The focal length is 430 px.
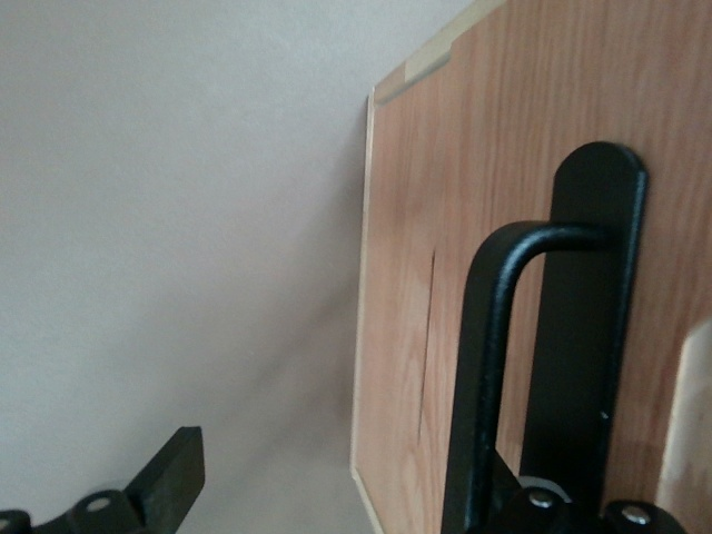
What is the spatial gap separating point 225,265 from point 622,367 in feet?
0.877

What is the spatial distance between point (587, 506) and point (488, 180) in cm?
11.0

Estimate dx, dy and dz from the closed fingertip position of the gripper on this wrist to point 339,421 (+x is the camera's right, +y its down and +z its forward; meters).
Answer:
(-0.004, 0.073, 0.201)

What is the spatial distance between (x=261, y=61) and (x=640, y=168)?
0.876 ft

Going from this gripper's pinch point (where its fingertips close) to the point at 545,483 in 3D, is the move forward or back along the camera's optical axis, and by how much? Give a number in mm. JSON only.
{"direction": "back", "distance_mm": 44}

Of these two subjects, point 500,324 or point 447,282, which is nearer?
point 500,324

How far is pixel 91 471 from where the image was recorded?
1.037 feet

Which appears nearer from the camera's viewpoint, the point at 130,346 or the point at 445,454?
the point at 445,454

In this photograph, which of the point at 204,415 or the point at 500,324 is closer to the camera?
the point at 500,324

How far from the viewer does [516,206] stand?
5.81 inches

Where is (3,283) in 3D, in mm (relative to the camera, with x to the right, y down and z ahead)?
(-231, 6, 279)

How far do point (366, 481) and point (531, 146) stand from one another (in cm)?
28.6

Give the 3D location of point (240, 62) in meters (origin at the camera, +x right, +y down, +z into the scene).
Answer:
(-0.081, -0.143, 0.293)

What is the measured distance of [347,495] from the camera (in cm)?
37.9

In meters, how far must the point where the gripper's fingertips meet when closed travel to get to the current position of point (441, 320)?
0.074

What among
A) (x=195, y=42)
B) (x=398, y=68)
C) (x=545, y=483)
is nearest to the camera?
(x=545, y=483)

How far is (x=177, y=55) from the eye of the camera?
0.281m

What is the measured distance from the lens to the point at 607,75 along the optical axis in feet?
0.360

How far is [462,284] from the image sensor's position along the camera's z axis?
0.186 metres

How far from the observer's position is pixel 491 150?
16.3cm

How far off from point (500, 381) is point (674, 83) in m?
0.075

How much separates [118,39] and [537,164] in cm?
27.3

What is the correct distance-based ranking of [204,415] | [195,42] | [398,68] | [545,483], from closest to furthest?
[545,483] → [398,68] → [195,42] → [204,415]

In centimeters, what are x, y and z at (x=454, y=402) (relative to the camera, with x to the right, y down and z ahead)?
(2.4, 3.2, 10.7)

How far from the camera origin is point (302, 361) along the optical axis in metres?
0.345

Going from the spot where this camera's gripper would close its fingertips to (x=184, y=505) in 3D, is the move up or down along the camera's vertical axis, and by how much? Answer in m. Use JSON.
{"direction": "down", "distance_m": 0.019}

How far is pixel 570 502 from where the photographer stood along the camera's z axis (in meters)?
0.104
